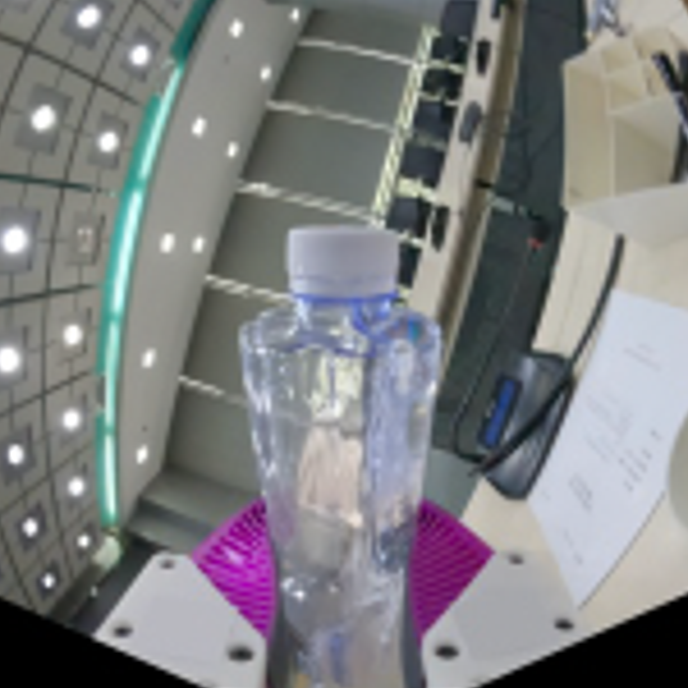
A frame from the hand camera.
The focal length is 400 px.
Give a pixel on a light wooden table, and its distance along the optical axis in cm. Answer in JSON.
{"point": [593, 263], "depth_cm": 45}
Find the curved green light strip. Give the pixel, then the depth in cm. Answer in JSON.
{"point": [190, 20], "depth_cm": 248}
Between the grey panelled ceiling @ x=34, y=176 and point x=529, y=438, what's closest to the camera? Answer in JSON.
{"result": "point x=529, y=438"}
